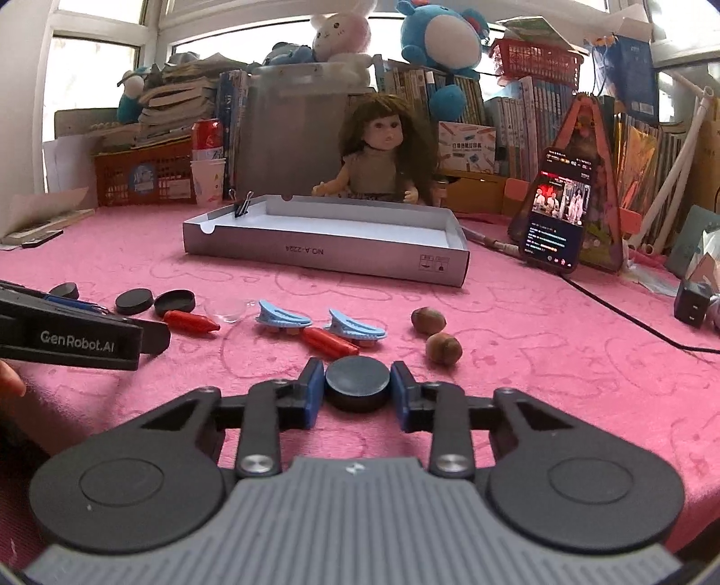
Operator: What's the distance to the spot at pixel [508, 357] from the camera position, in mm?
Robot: Maybe 201 millimetres.
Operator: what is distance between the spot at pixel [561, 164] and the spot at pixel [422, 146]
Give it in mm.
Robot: Approximately 252 millimetres.
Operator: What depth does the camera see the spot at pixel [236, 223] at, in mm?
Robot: It's about 449 millimetres away.
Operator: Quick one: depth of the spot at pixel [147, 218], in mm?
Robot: Depth: 532 millimetres.
